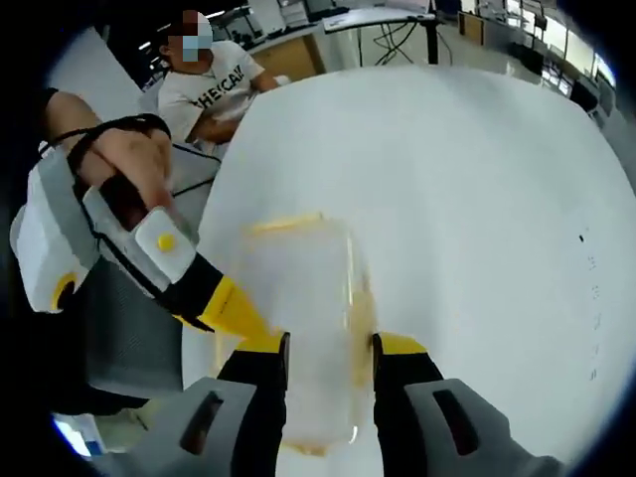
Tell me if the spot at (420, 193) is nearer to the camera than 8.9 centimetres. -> Nope.
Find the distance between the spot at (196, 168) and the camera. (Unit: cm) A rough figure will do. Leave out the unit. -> 33
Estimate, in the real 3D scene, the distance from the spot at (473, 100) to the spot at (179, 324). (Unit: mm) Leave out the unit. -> 667
